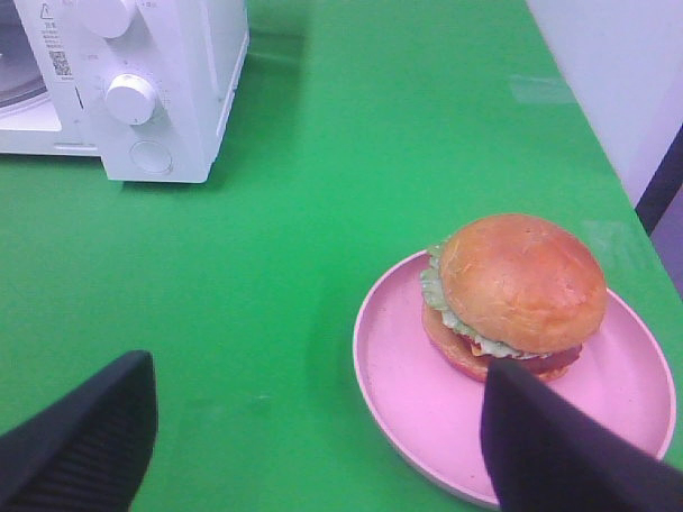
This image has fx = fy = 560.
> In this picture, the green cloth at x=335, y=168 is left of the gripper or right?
Right.
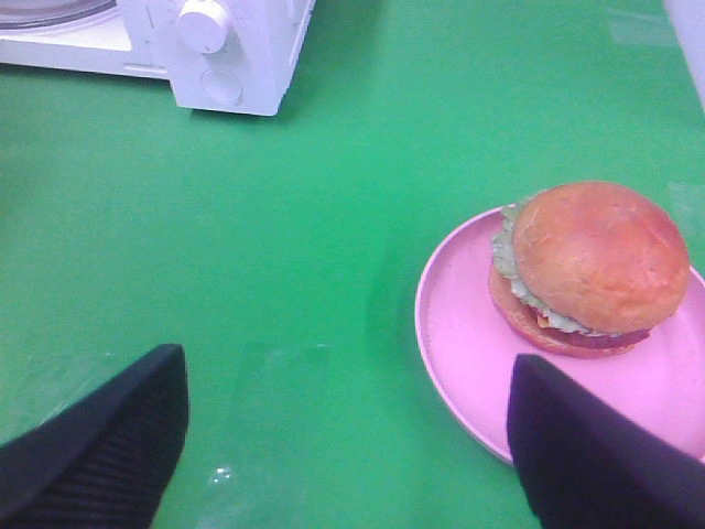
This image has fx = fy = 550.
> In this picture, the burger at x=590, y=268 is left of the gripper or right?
Right.
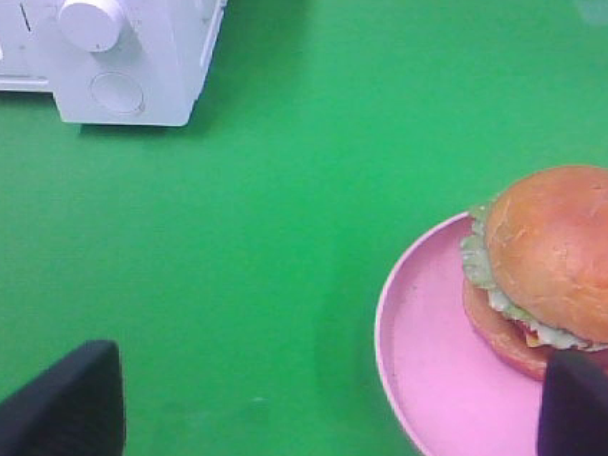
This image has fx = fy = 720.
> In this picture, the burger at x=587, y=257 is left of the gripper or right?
Right.
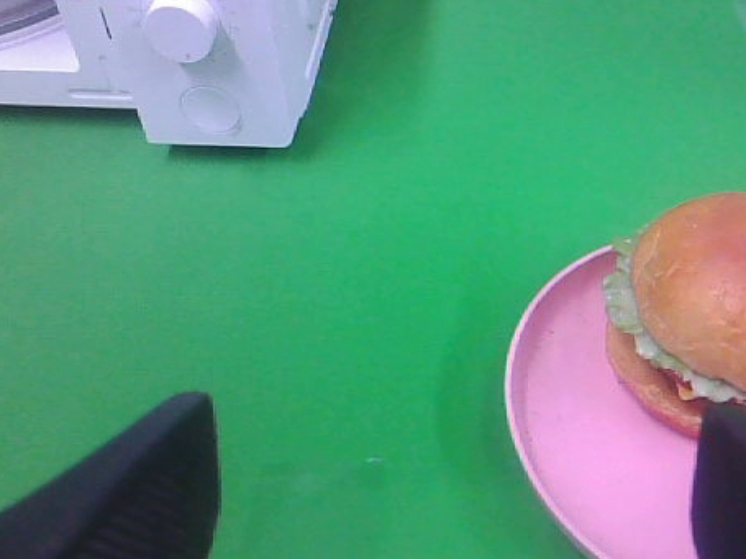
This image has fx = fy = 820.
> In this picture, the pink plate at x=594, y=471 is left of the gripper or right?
Right.
